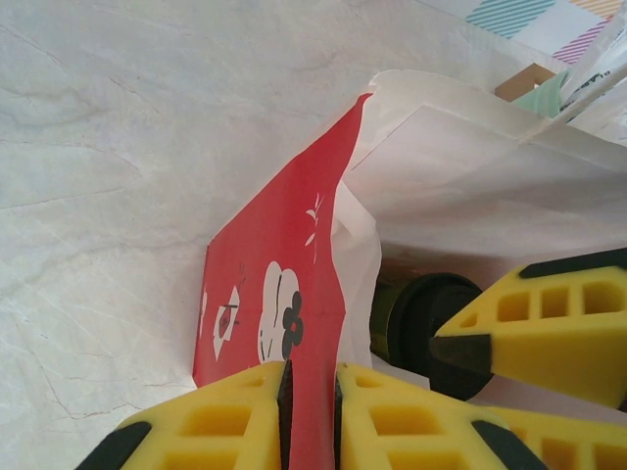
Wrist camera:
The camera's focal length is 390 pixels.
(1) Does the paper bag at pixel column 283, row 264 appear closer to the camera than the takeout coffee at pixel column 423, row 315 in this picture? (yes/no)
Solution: yes
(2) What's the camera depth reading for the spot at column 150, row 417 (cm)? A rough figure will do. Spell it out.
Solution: six centimetres
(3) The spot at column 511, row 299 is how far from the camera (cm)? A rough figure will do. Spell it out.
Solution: twelve centimetres
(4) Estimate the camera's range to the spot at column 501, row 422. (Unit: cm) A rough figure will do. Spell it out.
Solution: six centimetres
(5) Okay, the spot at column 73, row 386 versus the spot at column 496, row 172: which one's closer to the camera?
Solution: the spot at column 496, row 172
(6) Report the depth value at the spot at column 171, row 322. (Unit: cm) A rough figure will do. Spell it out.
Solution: thirty centimetres
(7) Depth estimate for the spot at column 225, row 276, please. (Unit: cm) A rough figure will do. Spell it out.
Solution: twenty-two centimetres
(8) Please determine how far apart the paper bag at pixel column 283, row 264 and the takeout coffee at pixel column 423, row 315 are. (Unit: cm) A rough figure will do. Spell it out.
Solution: fifteen centimetres
